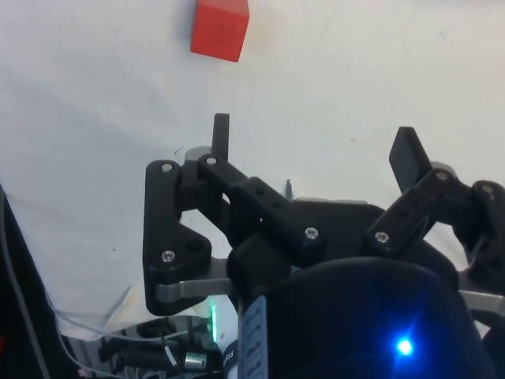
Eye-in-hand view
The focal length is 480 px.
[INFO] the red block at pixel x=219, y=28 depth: 0.464 m
